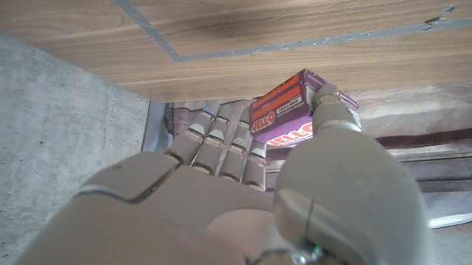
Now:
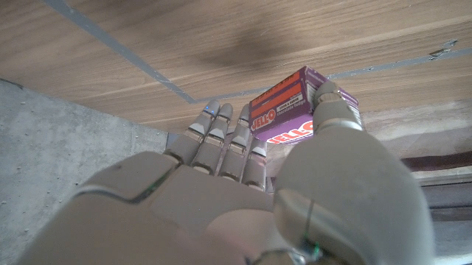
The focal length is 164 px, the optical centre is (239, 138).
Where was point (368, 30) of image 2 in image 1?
out of view
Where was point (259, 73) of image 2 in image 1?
[254, 26]
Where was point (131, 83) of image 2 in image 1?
[104, 23]
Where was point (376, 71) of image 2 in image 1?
[371, 38]
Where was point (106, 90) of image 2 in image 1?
[73, 30]
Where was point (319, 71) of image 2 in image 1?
[316, 31]
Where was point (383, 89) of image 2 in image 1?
[373, 63]
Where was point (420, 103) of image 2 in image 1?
[403, 84]
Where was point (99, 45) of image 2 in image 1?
out of view
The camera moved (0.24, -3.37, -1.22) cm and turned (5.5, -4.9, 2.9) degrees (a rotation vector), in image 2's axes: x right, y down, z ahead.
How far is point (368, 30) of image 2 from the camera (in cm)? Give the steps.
Match in image 1: out of view, so can't triangulate
Estimated depth ≈ 19.5 cm
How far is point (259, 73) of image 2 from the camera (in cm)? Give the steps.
Match in image 1: (254, 26)
Lens distortion: small, but non-square pixels can throw off triangulation
Estimated depth ≈ 26.8 cm
